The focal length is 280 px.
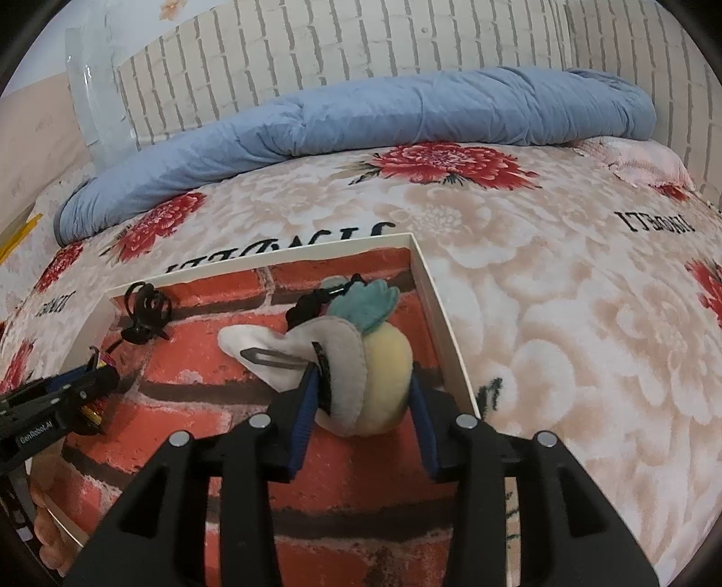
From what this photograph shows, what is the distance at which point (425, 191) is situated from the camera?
304 millimetres

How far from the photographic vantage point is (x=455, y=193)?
28.8 cm

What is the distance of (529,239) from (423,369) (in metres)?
0.159

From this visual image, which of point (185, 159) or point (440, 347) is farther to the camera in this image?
point (185, 159)

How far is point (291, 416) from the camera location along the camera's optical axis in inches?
3.14

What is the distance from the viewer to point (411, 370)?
0.351 ft

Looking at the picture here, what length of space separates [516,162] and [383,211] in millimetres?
304

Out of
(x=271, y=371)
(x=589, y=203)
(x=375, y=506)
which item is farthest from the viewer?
(x=589, y=203)

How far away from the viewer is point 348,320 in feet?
0.381

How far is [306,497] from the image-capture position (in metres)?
0.107

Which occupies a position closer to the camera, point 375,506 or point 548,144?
point 375,506

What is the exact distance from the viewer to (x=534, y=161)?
1.313ft

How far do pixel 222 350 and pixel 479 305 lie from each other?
0.610ft

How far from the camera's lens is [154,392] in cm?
15.6

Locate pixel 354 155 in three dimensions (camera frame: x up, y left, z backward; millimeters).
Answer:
(272, 14, -490)

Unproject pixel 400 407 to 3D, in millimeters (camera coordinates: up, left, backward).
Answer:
(-43, -15, -102)

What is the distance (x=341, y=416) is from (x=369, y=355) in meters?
0.027
